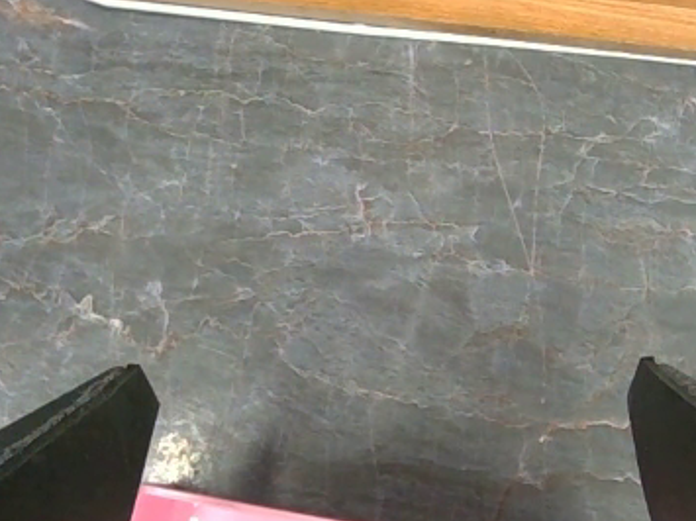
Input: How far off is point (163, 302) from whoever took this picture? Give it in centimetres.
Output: 32.1
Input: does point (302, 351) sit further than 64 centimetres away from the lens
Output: No.
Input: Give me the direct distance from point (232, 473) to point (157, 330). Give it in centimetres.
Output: 6.0
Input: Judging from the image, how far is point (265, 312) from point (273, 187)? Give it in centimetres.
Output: 5.0
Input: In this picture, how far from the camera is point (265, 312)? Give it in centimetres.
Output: 32.3
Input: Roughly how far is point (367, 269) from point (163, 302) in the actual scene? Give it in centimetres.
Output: 7.8
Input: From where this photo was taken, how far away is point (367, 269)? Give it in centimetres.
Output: 33.0
